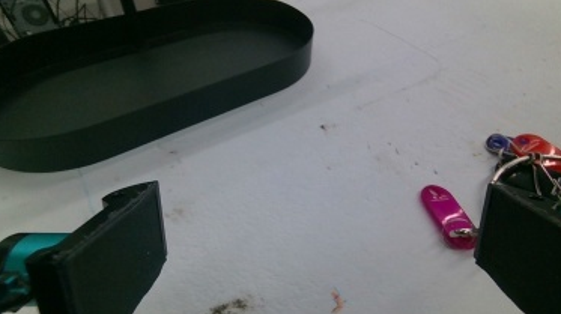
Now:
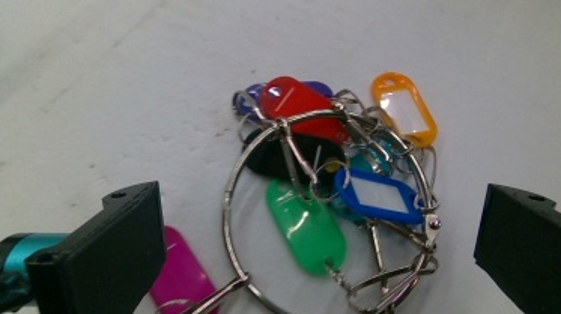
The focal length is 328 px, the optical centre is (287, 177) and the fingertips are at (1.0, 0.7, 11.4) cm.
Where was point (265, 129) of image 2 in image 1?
[520, 157]
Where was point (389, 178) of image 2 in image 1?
out of view
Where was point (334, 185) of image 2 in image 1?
out of view
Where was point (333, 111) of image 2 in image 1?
out of view
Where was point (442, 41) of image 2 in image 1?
out of view
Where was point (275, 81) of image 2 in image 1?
[525, 135]
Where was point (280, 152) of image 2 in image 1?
[530, 172]
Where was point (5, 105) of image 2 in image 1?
[335, 99]
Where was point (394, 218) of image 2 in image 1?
out of view
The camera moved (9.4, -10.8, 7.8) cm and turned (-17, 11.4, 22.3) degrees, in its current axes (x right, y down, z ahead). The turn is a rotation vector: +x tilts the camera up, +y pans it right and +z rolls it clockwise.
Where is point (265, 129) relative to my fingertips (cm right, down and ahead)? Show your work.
In image 1: (520, 157)
Lens distortion: small
With the camera's turn undone = (520, 157) rotated by (17, -11.4, -22.3) degrees = (409, -12)
Shift in x = 409 - 265 = 144 px
Pixels from centre = 409 - 287 = 122 px
Depth = (focal length * move right - pixels from centre * move ahead) / shift = (328 * 9.4 - 122 * 7.8) / 144 = (3083.2 - 951.6) / 144 = 2131.6 / 144 = 14.8 cm
Right of the camera = (x - centre x) * depth / focal length = (265 - 287) * 14.8 / 328 = -1.0 cm
Down from the camera = (y - centre y) * depth / focal length = (129 - 177) * 14.8 / 328 = -2.2 cm
From the fingertips = (right, down, depth) - fingertips = (-1.0, -2.2, 14.8) - (1.0, 0.7, 11.4) = (-2.0, -2.9, 3.4) cm
Is that point where the fingertips would close? no
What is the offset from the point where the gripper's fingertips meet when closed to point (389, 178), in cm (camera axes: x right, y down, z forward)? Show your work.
In image 1: out of view, so can't triangulate
Estimated depth: about 13.9 cm
Right of the camera = (x - centre x) * depth / focal length = (389 - 287) * 13.9 / 328 = 4.3 cm
Down from the camera = (y - centre y) * depth / focal length = (178 - 177) * 13.9 / 328 = 0.0 cm
From the fingertips = (right, down, depth) - fingertips = (4.3, 0.0, 13.9) - (1.0, 0.7, 11.4) = (3.3, -0.7, 2.5) cm
Is that point where the fingertips would close? no
